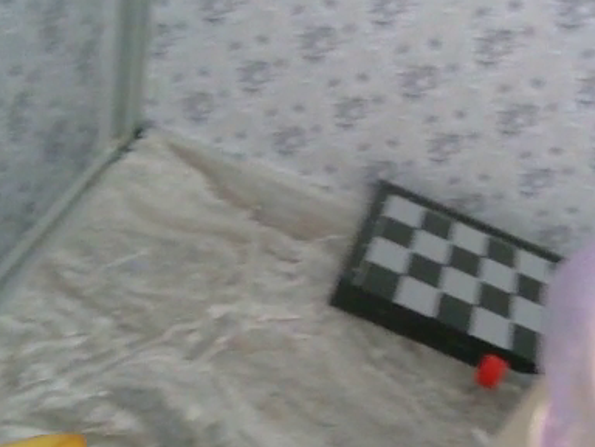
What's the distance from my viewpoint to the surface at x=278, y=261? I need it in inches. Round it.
That's 25 inches.
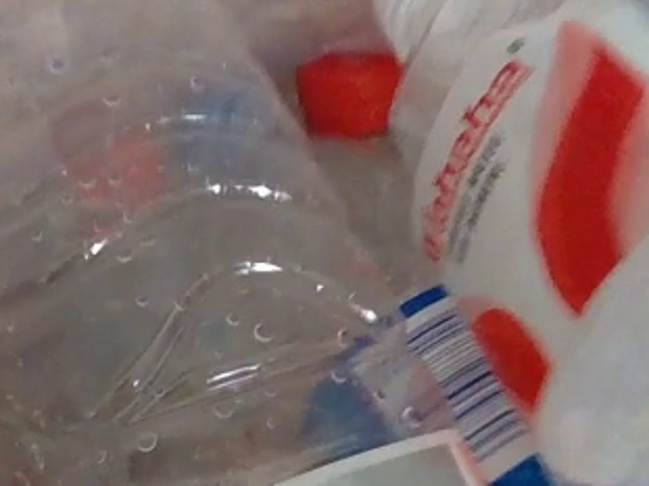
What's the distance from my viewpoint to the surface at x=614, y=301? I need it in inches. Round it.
That's 4 inches.
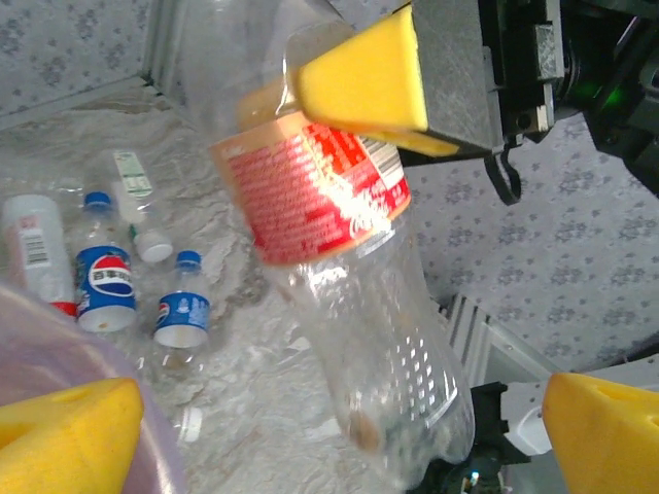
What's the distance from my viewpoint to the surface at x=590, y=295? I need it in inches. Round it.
That's 27 inches.
